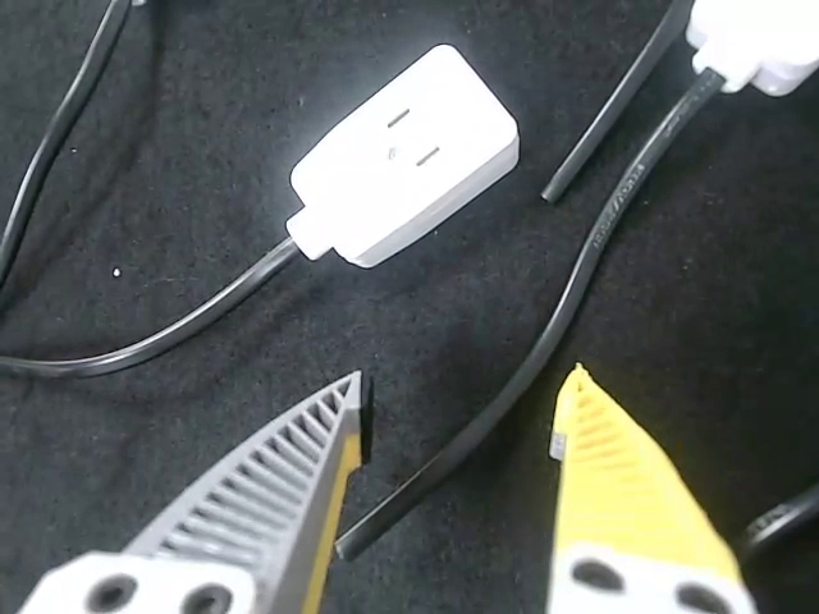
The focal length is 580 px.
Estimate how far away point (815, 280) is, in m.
0.125
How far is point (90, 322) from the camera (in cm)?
17.1
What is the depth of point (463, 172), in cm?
13.0
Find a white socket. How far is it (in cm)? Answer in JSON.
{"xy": [403, 155], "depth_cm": 13.2}
